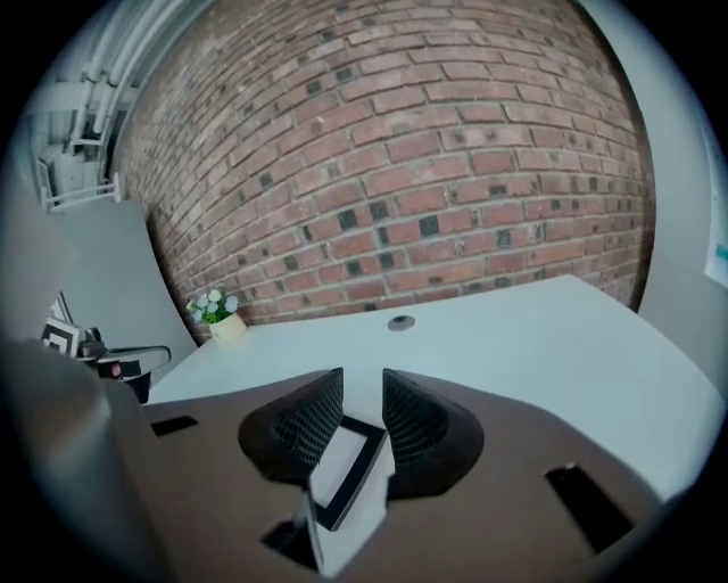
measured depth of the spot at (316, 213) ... 0.39 metres
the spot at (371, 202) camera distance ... 0.36 metres
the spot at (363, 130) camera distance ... 0.30 metres
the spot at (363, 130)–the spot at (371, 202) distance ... 0.16 metres
